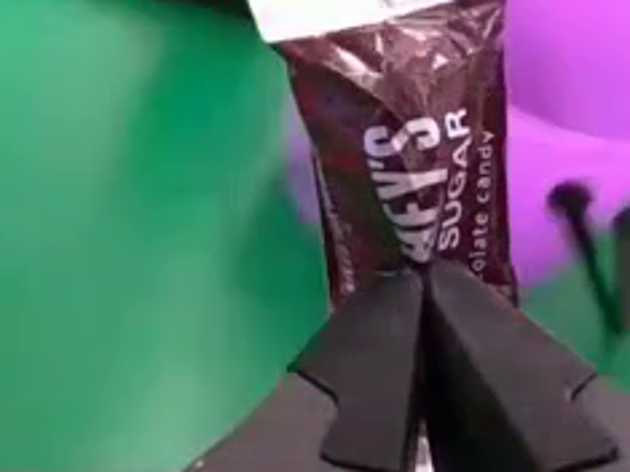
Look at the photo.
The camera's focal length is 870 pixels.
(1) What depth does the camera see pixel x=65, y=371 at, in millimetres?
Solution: ~343 millimetres.
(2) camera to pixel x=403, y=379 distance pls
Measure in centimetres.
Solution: ~7 centimetres.
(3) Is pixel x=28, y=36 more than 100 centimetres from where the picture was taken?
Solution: No.
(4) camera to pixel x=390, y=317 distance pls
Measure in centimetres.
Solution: ~9 centimetres.
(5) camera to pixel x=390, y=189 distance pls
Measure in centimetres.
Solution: ~11 centimetres.
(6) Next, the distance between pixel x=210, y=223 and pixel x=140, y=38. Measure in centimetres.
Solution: ~13 centimetres.
